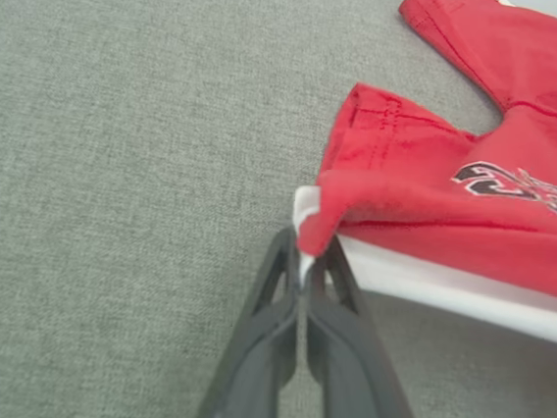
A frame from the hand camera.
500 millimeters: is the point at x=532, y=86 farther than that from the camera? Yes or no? No
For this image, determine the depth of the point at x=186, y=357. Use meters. 0.137 meters
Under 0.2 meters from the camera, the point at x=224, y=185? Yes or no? Yes
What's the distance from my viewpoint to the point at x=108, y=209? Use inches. 6.1 inches
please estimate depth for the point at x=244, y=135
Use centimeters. 18.9 centimeters
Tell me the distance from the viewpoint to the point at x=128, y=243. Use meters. 0.151 meters
